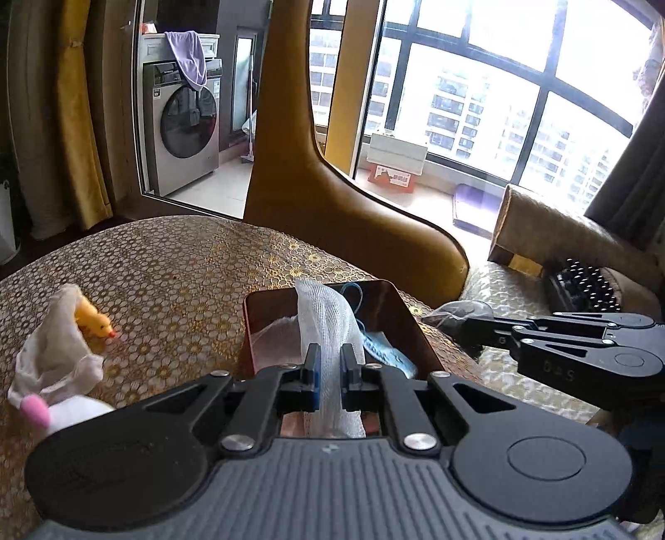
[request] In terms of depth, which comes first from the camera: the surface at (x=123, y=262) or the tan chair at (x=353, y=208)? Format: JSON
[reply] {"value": "surface at (x=123, y=262)"}
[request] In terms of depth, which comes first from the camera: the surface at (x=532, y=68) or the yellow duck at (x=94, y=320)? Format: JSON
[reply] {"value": "yellow duck at (x=94, y=320)"}
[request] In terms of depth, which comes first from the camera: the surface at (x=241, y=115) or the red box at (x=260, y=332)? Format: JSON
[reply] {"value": "red box at (x=260, y=332)"}
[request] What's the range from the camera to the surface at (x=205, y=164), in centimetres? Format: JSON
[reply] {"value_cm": 186.8}
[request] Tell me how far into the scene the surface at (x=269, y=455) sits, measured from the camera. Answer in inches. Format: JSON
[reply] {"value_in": 2.2}
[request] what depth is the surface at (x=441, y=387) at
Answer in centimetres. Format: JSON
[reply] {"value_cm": 7.9}
